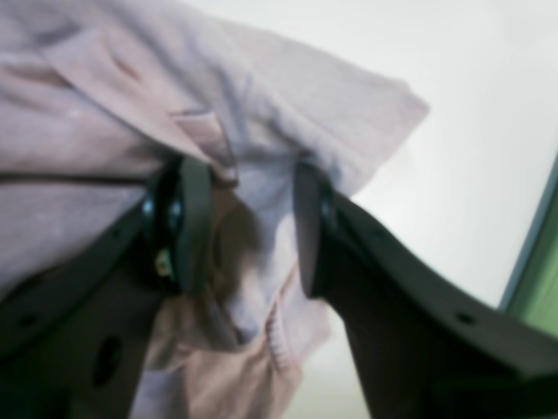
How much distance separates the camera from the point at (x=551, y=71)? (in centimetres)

15.1

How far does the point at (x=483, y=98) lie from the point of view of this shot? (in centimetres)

14.1

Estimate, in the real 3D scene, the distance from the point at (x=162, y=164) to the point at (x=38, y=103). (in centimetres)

3.6

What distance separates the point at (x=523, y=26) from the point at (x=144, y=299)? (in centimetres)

17.8

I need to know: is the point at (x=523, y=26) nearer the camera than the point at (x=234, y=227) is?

no

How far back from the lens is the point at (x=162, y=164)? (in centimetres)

9.3

